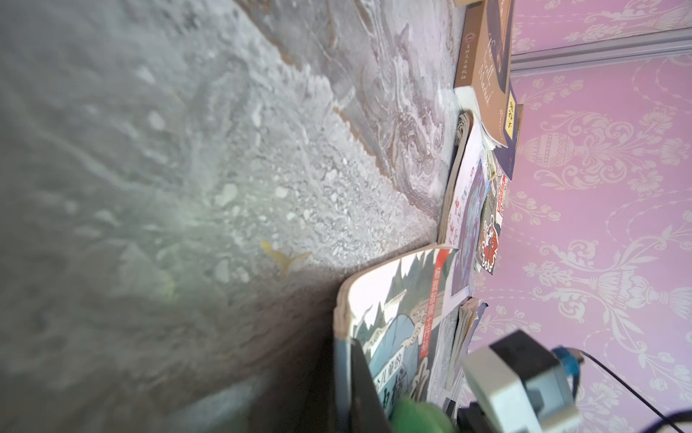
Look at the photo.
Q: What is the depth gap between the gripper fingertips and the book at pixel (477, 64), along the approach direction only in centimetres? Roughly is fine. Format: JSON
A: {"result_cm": 16}
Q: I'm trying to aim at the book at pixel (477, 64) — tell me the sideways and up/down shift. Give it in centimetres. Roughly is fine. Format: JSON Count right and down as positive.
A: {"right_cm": 11, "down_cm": -10}
